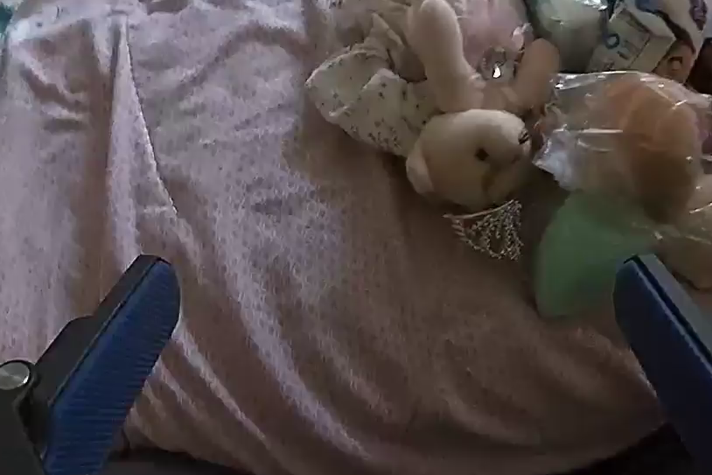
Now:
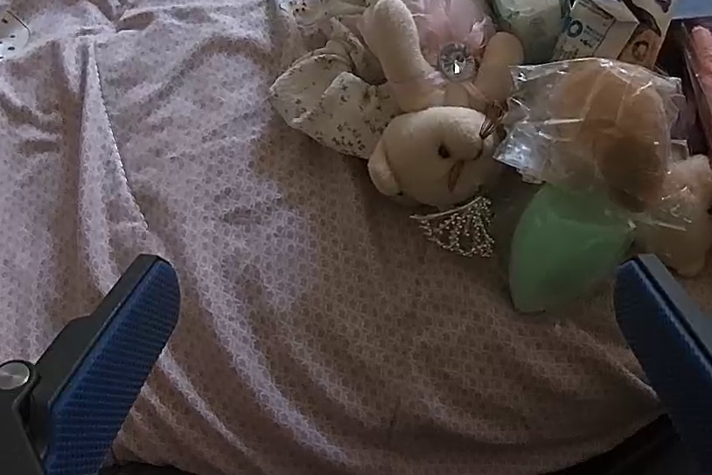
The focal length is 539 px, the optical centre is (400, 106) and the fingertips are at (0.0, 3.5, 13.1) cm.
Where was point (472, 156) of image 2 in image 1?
[509, 160]
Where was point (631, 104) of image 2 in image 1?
[668, 119]
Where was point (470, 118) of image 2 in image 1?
[509, 123]
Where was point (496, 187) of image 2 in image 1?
[526, 192]
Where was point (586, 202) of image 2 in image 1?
[614, 212]
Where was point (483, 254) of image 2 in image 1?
[511, 257]
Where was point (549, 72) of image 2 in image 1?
[588, 82]
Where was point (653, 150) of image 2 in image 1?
[685, 165]
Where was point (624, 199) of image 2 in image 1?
[653, 211]
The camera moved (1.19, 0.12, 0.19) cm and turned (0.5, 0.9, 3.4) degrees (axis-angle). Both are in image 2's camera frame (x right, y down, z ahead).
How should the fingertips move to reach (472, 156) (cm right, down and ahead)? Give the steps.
Match in image 1: (509, 160)
Lens distortion: small
With the camera's turn undone = (509, 160) rotated by (-0.5, -0.9, -3.4) degrees = (503, 158)
Shift in x = 503 - 472 = 31 px
Pixels from centre = 503 - 400 = 103 px
Depth = (focal length * move right - pixels from centre * move ahead) / shift = (539 * 1.19 - 103 * 0.19) / 31 = (641.41 - 19.57) / 31 = 621.84 / 31 = 20.1 cm
Right of the camera = (x - centre x) * depth / focal length = (472 - 400) * 20.1 / 539 = 2.7 cm
Down from the camera = (y - centre y) * depth / focal length = (156 - 106) * 20.1 / 539 = 1.9 cm
From the fingertips = (right, down, depth) - fingertips = (2.7, 1.9, 20.1) - (0.0, 3.5, 13.1) = (2.7, -1.6, 7.0) cm
Is that point where the fingertips would close? no
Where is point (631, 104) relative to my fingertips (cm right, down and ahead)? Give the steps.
Match in image 1: (668, 119)
Lens distortion: too large to triangulate
Depth by eye ~ 16.9 cm
Right of the camera ~ 7.8 cm
Down from the camera ~ -0.1 cm
From the fingertips = (right, down, depth) - fingertips = (7.8, -0.1, 16.9) - (0.0, 3.5, 13.1) = (7.8, -3.6, 3.8) cm
Is that point where the fingertips would close? no
